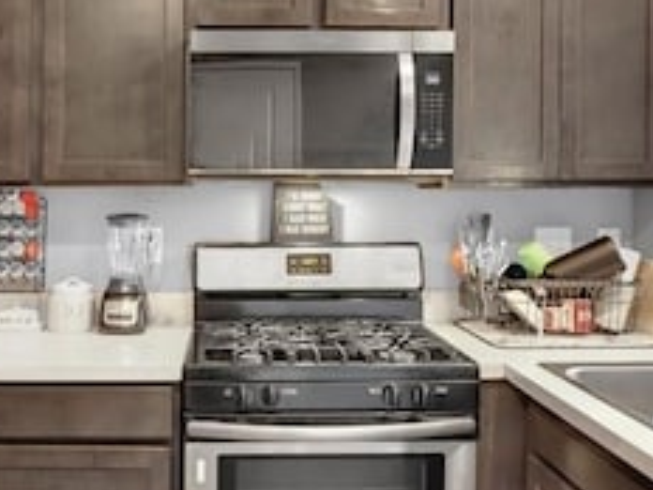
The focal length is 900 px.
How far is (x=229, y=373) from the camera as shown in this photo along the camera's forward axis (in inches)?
94.3

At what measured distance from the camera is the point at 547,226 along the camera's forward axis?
10.7 feet

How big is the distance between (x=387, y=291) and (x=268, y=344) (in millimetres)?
605

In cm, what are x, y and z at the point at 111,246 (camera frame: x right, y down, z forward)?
(-75, 0, 305)

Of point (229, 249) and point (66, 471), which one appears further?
point (229, 249)

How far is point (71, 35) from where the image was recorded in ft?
8.84

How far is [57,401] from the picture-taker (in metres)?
2.36

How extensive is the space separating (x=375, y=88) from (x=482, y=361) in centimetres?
87

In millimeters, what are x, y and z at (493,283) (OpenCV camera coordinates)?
(535, 118, 3048)

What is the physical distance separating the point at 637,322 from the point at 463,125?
82cm

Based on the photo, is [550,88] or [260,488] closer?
[260,488]

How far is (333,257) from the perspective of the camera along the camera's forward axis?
10.0ft

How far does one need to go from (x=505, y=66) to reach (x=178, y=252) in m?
1.24

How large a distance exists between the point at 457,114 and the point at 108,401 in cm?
138

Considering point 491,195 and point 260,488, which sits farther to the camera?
point 491,195

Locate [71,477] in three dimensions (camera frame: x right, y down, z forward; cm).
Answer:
(-68, 61, 238)

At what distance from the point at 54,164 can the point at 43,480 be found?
948mm

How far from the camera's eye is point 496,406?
2524 mm

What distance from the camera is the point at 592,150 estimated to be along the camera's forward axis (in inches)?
116

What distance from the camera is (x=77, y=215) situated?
3047 mm

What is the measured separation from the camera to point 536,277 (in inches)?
117
